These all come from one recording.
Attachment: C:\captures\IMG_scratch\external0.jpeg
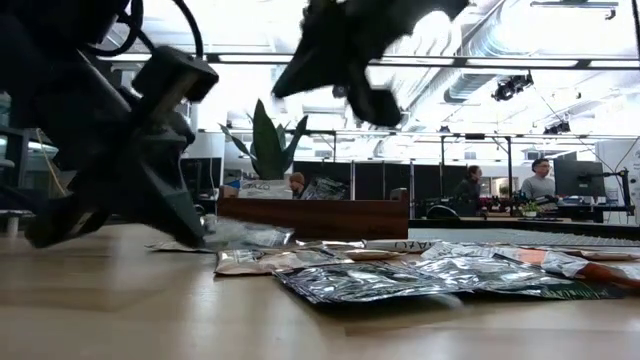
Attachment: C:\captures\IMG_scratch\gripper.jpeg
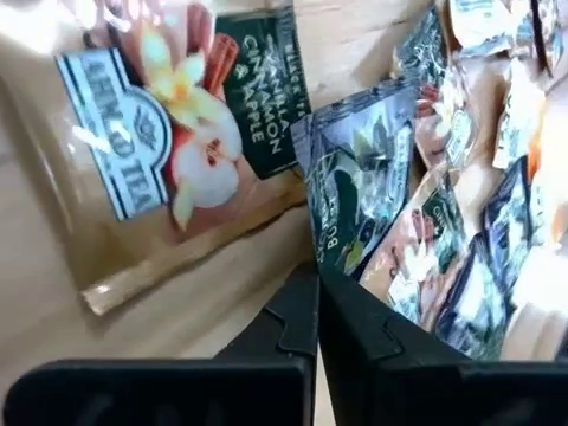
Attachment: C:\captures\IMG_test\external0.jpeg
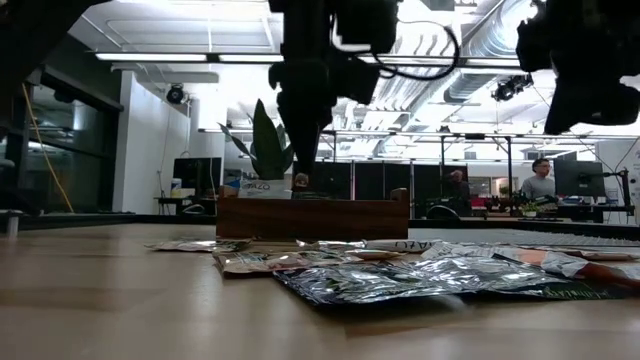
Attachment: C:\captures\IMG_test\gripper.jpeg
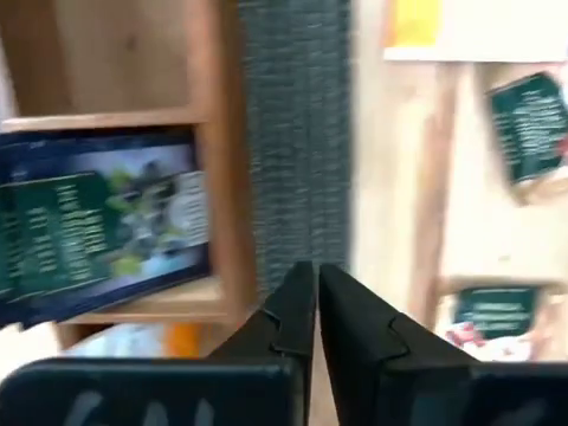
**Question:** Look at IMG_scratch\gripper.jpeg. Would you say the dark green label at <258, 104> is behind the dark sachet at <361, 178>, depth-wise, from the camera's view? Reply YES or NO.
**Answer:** NO.

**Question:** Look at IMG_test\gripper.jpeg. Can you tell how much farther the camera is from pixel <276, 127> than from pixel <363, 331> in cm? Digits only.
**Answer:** 10.5

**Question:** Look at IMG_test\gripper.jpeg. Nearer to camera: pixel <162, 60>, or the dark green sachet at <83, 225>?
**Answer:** dark green sachet at <83, 225>

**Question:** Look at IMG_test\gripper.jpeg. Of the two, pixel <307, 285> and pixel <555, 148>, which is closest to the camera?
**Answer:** pixel <307, 285>

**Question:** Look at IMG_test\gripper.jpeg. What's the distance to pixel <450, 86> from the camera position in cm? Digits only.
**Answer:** 16.2

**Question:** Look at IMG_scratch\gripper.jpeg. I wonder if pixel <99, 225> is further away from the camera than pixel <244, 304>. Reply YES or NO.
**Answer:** NO.

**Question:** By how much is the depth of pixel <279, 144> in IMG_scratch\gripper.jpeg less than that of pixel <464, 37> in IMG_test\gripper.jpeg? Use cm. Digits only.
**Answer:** 4.6

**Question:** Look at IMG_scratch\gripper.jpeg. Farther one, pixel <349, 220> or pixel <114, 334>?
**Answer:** pixel <349, 220>

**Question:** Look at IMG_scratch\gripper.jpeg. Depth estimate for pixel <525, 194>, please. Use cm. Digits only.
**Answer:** 24.8

